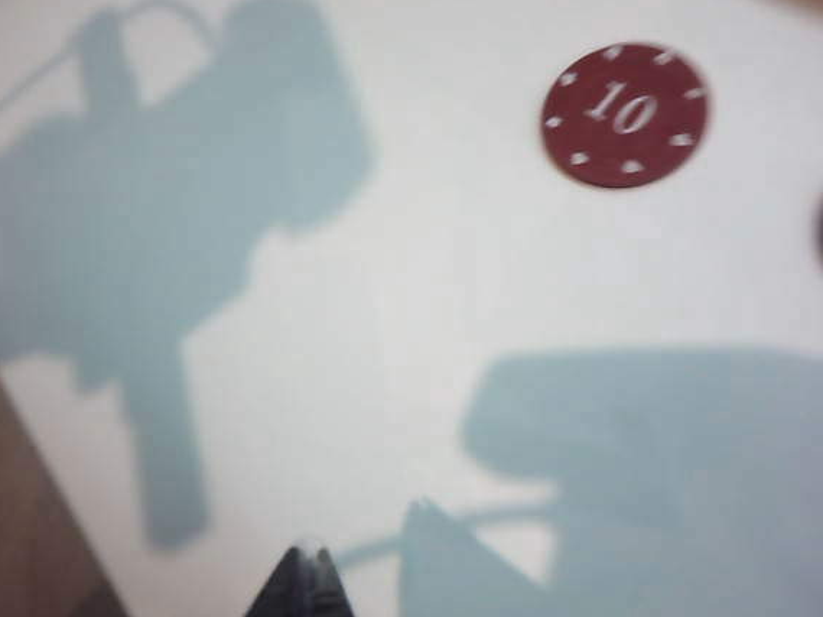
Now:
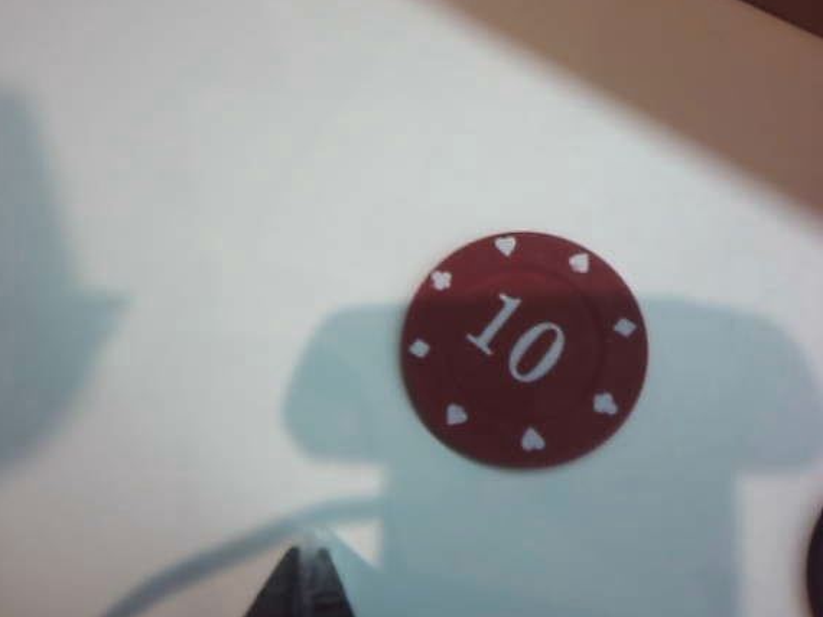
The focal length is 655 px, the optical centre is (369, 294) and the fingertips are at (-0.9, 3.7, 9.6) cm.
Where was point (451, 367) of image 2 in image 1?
[575, 130]
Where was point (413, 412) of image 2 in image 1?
[549, 161]
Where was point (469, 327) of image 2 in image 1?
[588, 104]
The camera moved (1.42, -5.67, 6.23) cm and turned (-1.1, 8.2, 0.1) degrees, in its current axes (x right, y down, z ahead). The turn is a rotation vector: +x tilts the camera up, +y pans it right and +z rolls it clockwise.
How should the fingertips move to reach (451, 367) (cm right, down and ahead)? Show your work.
In image 1: (575, 130)
Lens distortion: small
Corrected for the turn = (575, 130) rotated by (1.1, -8.2, -0.1) degrees = (476, 122)
Parallax in y = 122 - 367 = -245 px
Pixels from centre = 122 - 294 = -172 px
Depth = (focal length · move down - pixels from centre · move ahead) / parallax = (655 · (-5.67) - (-172) · 6.23) / (-245) = (-3713.85 - (-1071.56)) / (-245) = -2642.29 / (-245) = 10.8 cm
Right of the camera = (x - centre x) · depth / focal length = (451 - 369) · 10.8 / 655 = 1.4 cm
Down from the camera = (y - centre y) · depth / focal length = (367 - 294) · 10.8 / 655 = 1.2 cm
From the fingertips = (right, down, depth) - fingertips = (1.4, 1.2, 10.8) - (-0.9, 3.7, 9.6) = (2.3, -2.5, 1.2) cm
Between the fingers? no
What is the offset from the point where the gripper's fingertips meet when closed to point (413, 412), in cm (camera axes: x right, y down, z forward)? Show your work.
In image 1: (549, 161)
Lens distortion: small
Corrected for the turn = (549, 161) rotated by (1.1, -8.2, -0.1) degrees = (452, 152)
Parallax in y = 152 - 412 = -260 px
Pixels from centre = 152 - 294 = -142 px
Depth = (focal length · move down - pixels from centre · move ahead) / parallax = (655 · (-5.67) - (-142) · 6.23) / (-260) = (-3713.85 - (-884.66)) / (-260) = -2829.19 / (-260) = 10.9 cm
Right of the camera = (x - centre x) · depth / focal length = (413 - 369) · 10.9 / 655 = 0.7 cm
Down from the camera = (y - centre y) · depth / focal length = (412 - 294) · 10.9 / 655 = 2.0 cm
From the fingertips = (right, down, depth) - fingertips = (0.7, 2.0, 10.9) - (-0.9, 3.7, 9.6) = (1.6, -1.7, 1.3) cm
Between the fingers? no
